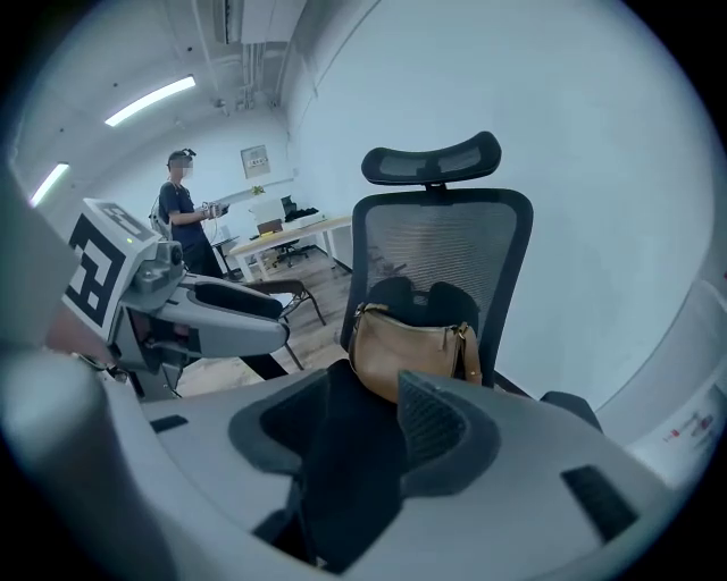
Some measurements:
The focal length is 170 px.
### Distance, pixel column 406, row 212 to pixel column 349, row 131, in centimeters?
110.2 cm

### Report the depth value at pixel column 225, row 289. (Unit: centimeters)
15.7 cm

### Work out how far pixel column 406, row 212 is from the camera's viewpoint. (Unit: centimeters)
50.2 cm

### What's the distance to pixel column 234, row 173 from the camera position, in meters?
2.233 m

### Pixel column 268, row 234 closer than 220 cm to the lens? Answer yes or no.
yes

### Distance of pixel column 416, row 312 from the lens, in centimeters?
43.5 cm

